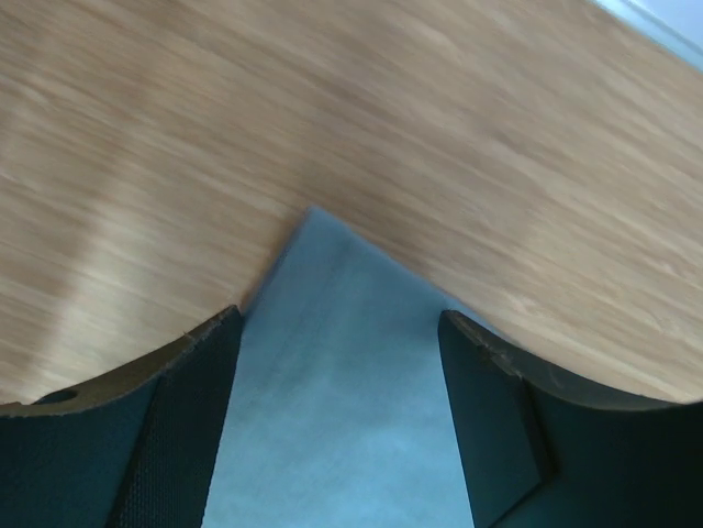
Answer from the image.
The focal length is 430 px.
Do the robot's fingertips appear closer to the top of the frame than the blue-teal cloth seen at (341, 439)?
yes
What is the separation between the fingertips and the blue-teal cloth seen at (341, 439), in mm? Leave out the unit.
51
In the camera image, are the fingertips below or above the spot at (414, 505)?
above
